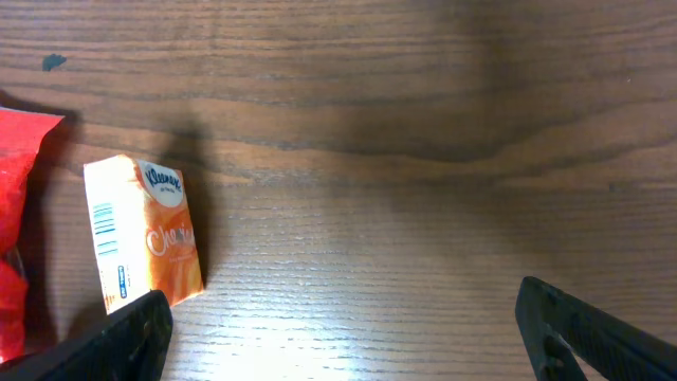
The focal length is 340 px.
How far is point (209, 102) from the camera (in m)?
0.21
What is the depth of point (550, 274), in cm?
18.6
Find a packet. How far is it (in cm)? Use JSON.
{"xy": [140, 215], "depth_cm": 15.5}
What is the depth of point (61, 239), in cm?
20.8
